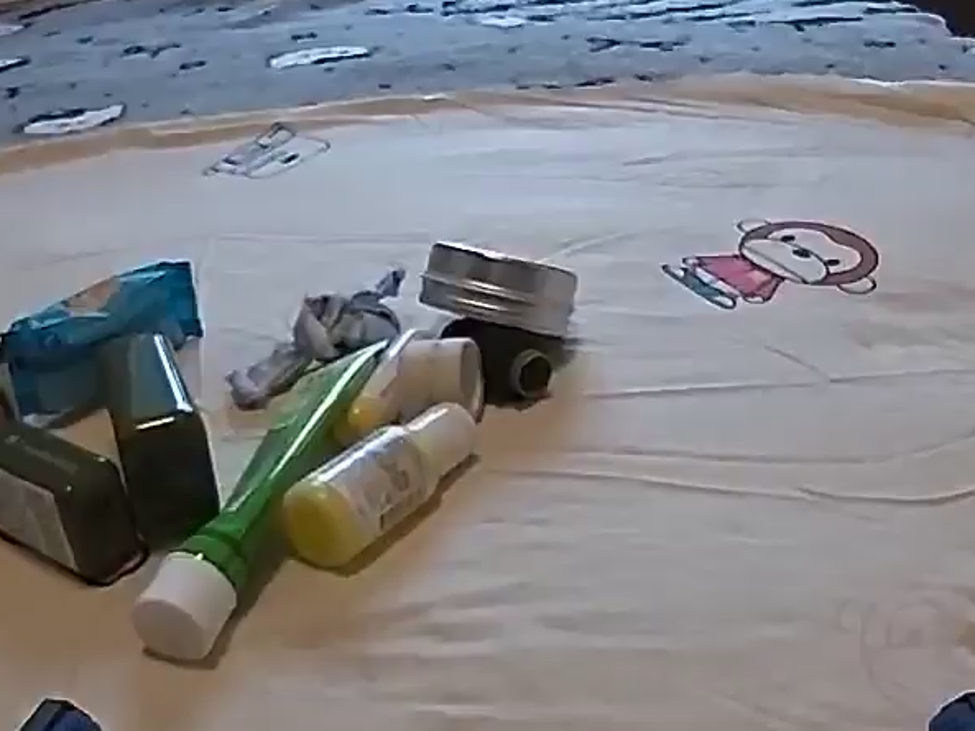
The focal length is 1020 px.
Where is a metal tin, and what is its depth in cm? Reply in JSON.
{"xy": [467, 281], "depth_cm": 41.0}
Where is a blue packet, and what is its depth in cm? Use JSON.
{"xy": [46, 349], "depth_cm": 38.4}
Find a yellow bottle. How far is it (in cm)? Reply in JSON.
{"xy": [347, 503], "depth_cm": 32.2}
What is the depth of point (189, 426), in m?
0.332
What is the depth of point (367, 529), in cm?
32.5
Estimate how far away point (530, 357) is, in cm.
40.0
